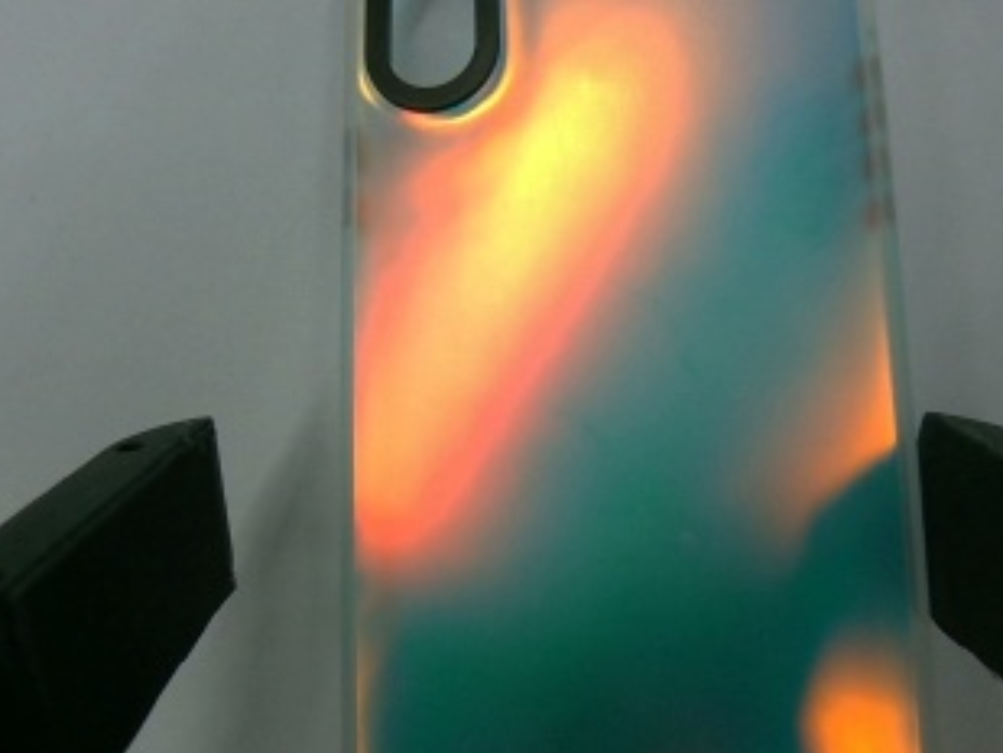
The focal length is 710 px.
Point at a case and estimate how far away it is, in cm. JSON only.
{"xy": [631, 488], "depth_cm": 9.0}
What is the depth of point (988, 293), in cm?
10.2
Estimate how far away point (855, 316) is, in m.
0.103
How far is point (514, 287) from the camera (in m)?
0.108
